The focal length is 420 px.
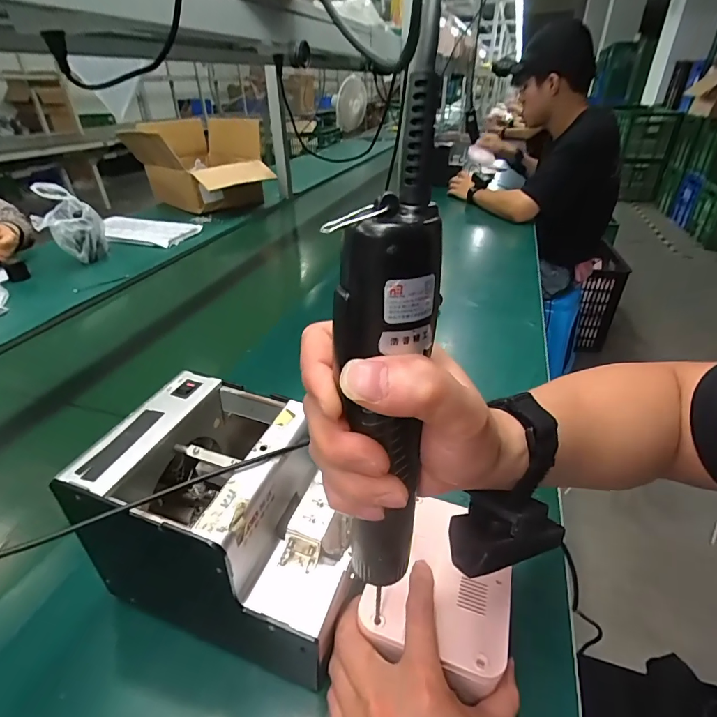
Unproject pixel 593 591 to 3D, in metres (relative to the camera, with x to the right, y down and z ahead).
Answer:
(0.598, 0.592, 1.057)

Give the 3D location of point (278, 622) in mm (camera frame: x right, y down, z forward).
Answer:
(-49, 163, 257)

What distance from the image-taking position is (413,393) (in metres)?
0.148

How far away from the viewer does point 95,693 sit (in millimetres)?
283

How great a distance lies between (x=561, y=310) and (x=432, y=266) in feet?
4.836

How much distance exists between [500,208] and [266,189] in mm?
766

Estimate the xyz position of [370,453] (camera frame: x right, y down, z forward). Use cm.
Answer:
(0.5, 4.1, 17.7)

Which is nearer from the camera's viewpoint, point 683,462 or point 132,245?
point 683,462

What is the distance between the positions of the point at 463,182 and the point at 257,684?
148.5cm

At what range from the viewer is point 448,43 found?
5.407 ft

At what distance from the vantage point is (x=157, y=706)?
0.280 meters

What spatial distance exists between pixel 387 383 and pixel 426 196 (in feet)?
0.224

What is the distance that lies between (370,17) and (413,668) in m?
1.253

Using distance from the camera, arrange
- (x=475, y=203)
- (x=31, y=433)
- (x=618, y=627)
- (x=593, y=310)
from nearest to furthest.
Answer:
(x=31, y=433) → (x=618, y=627) → (x=475, y=203) → (x=593, y=310)

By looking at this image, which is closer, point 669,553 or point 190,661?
point 190,661

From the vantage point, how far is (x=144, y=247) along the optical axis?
1068mm

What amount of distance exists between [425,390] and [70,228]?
42.14 inches

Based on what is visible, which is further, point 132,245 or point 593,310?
point 593,310

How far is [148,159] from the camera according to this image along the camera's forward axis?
1.400 metres

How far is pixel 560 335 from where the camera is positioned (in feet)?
4.899

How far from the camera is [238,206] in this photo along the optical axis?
1.375 m

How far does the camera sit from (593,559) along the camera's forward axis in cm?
107.8

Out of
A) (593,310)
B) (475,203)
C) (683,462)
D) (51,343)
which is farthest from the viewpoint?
(593,310)
